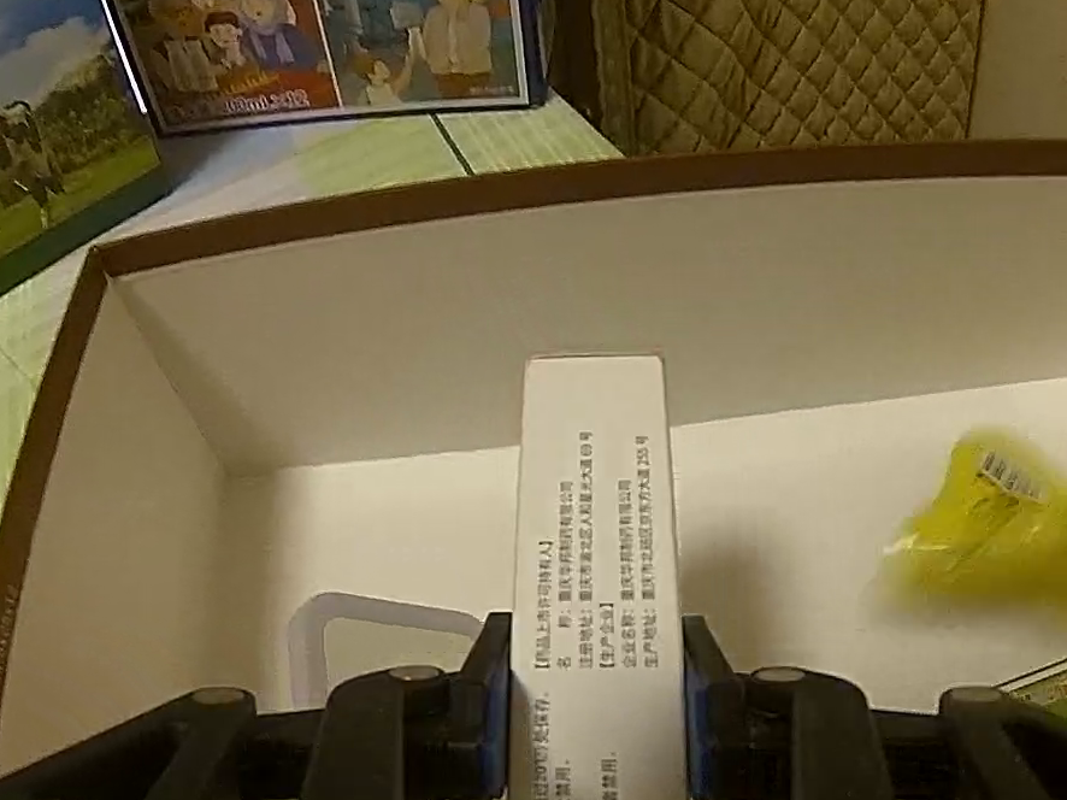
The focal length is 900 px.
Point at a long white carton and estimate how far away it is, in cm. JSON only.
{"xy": [600, 799], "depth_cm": 11.7}
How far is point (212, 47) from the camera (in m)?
0.408
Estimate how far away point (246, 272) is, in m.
0.240
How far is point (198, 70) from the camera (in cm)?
41.9
